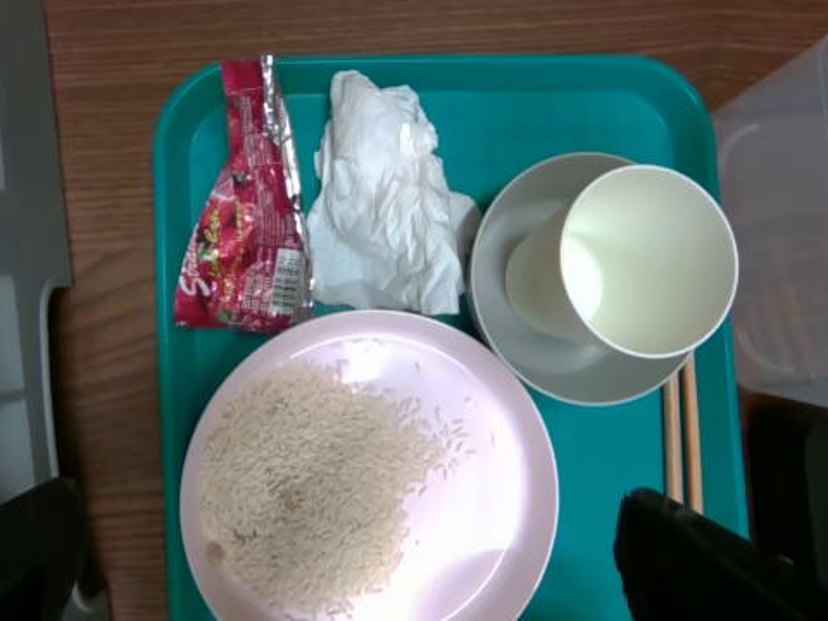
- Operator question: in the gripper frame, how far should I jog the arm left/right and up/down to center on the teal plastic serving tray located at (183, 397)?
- You'd move 85mm to the left and 91mm down.
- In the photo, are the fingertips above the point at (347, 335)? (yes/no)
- No.
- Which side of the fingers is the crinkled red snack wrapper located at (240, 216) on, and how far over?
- That's 58mm to the left.
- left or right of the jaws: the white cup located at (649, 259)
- Right, that's it.
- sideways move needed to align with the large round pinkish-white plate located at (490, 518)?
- Just about 73mm to the right.
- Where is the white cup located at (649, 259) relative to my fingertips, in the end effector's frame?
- Move 138mm to the right, 20mm down and 173mm forward.
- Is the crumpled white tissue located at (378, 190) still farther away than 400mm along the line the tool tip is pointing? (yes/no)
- No.
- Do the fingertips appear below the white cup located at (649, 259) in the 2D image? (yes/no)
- Yes.
